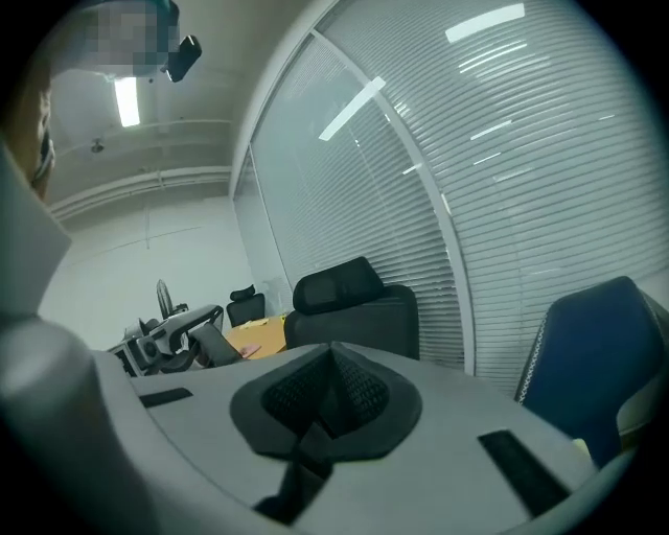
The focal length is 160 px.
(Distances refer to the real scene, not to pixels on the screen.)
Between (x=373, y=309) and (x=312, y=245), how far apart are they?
51.7cm

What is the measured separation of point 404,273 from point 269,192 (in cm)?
111.0

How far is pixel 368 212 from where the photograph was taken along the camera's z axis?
1.895 ft

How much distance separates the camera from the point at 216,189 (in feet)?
6.68

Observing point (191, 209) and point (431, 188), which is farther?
point (191, 209)

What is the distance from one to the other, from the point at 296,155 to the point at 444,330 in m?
1.10

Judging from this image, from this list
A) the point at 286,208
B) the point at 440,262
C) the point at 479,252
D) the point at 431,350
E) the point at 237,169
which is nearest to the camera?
the point at 479,252

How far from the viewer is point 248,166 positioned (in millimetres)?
1330

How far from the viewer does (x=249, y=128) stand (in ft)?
3.65

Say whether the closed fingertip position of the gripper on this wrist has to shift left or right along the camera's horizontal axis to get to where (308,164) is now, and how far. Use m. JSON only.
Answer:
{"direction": "left", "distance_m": 0.124}

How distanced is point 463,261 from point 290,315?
2.186ft

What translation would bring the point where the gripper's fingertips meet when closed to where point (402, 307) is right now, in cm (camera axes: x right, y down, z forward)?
(23.4, 9.1, 38.1)

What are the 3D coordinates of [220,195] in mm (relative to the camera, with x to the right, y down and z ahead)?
(-1789, -1074, 2048)

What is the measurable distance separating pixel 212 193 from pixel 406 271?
112.08 inches

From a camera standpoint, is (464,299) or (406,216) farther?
(406,216)

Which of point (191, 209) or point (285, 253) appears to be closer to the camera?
point (285, 253)

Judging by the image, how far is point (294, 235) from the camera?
99.2 cm

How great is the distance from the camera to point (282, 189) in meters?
0.97

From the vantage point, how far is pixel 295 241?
1004 mm

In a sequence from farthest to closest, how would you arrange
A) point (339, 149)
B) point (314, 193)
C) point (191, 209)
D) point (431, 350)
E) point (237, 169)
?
point (191, 209), point (237, 169), point (314, 193), point (339, 149), point (431, 350)

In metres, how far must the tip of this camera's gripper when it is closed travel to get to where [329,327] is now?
0.50

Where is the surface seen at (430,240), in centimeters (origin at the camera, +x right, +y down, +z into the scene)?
(29.9, -7.3, 44.6)

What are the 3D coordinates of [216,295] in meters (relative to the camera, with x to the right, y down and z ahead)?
(-1.582, 0.418, 1.826)

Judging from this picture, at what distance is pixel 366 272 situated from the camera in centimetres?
54.0

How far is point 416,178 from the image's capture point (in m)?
0.42

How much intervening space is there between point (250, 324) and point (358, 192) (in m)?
1.23

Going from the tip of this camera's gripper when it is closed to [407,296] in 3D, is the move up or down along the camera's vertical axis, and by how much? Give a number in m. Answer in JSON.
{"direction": "down", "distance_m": 0.054}
